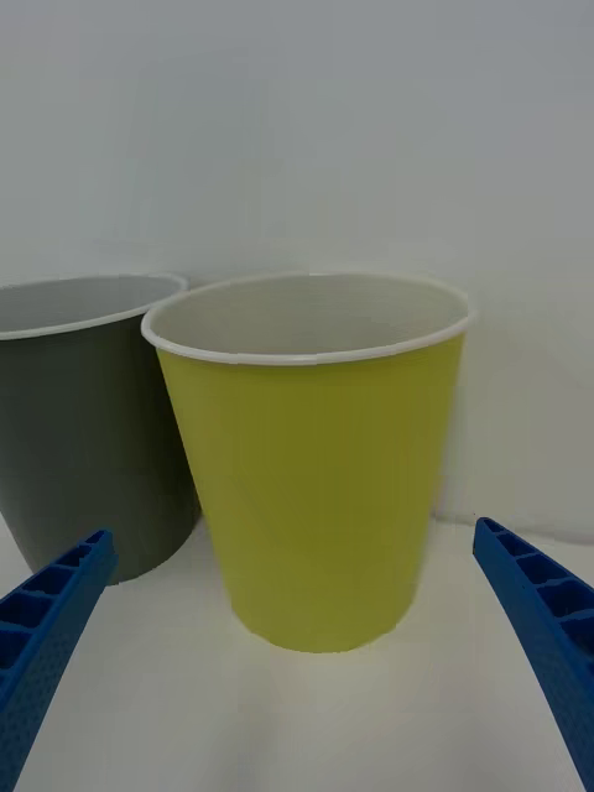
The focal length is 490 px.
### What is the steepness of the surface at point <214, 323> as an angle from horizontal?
Approx. 72 deg

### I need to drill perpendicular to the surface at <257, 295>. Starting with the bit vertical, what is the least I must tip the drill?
Approx. 77 deg

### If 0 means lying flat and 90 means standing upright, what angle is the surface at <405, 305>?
Approx. 80 deg

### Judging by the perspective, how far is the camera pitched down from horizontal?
Approx. 24 deg

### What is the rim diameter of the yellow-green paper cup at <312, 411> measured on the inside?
Approx. 188 mm

